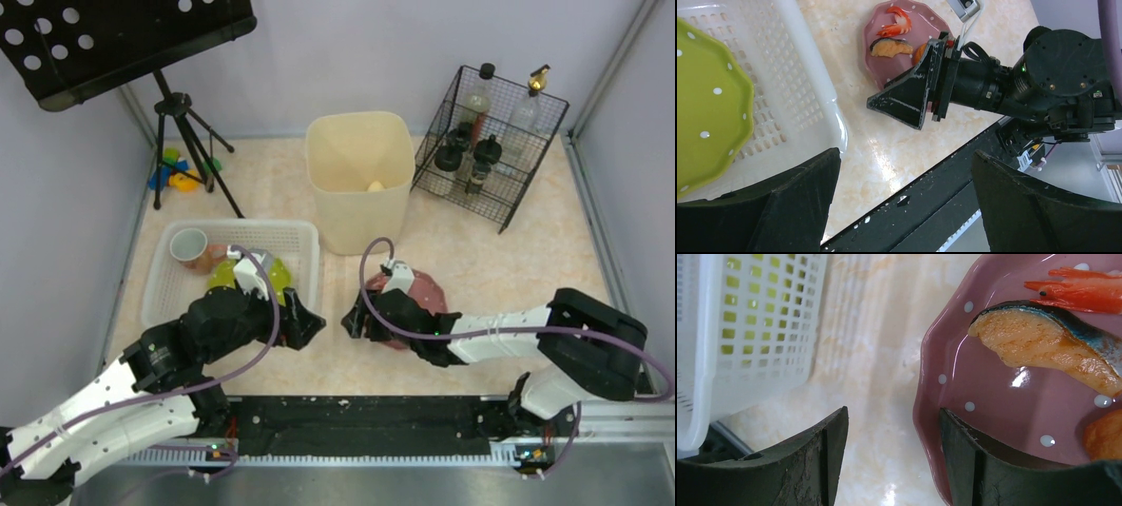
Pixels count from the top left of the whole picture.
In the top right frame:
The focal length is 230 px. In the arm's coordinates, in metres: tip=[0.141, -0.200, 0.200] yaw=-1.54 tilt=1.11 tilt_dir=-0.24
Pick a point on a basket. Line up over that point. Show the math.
Basket: pixel (818, 95)
Where the gripper would land: (837, 160)
Error right in the image ≈ -0.044 m
Error up in the image ≈ 0.059 m
Image right, in the arm's axes = (cos(yaw), sin(yaw)) = (cos(-1.54), sin(-1.54)) = (0.031, -1.000)
Image up, in the arm's axes = (-sin(yaw), cos(yaw)) = (1.000, 0.031)
Move = error right × image right + error up × image up = -0.044 × (0.031, -1.000) + 0.059 × (1.000, 0.031) = (0.058, 0.046) m
New position = tip + move = (0.141, -0.200) + (0.058, 0.046) = (0.199, -0.154) m
Length of the move = √(0.058² + 0.046²) = 0.074 m
Lined up to begin with (within 0.02 m)? 0.074 ≥ 0.02, so no
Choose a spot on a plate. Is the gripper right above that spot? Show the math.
Plate: pixel (883, 66)
Where the gripper would land: (837, 160)
Error right in the image ≈ 0.064 m
Error up in the image ≈ 0.151 m
Image right, in the arm's axes = (cos(yaw), sin(yaw)) = (cos(-1.54), sin(-1.54)) = (0.031, -1.000)
Image up, in the arm's axes = (-sin(yaw), cos(yaw)) = (1.000, 0.031)
Move = error right × image right + error up × image up = 0.064 × (0.031, -1.000) + 0.151 × (1.000, 0.031) = (0.153, -0.059) m
New position = tip + move = (0.141, -0.200) + (0.153, -0.059) = (0.294, -0.259) m
Length of the move = √(0.153² + (-0.059)²) = 0.164 m
Lined up (within 0.02 m)? 0.164 ≥ 0.02, so no
